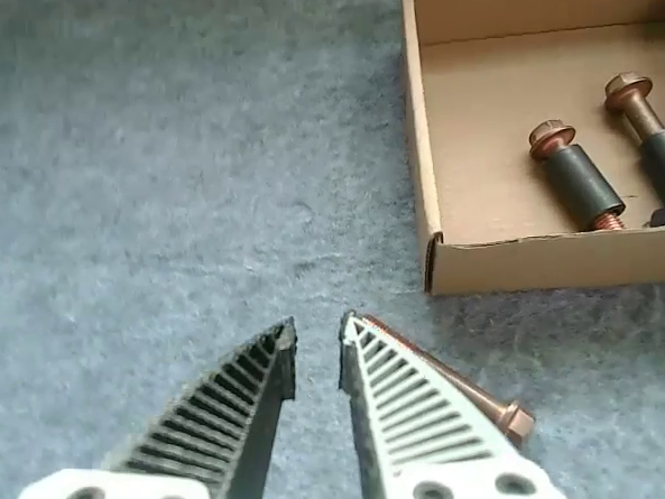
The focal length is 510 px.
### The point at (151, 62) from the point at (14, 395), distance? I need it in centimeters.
20.8 cm

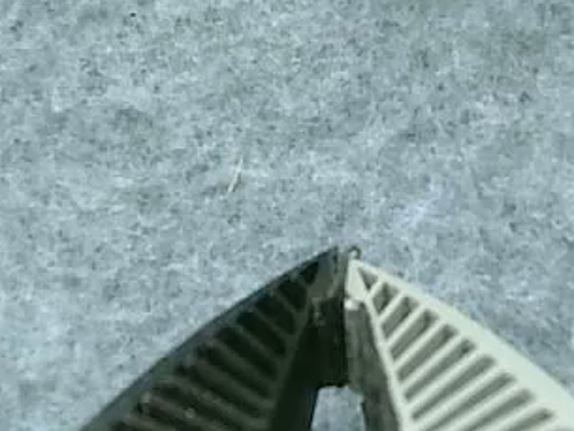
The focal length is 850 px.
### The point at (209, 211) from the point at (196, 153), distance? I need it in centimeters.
1.0 cm

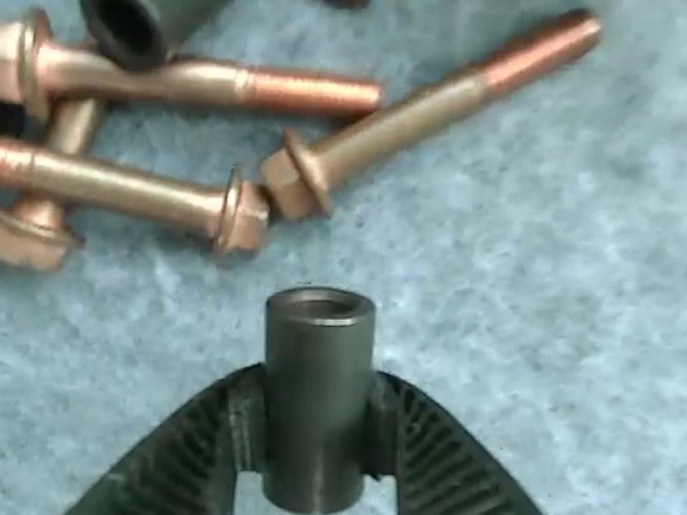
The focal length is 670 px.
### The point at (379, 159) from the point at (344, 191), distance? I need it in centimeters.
1.2 cm

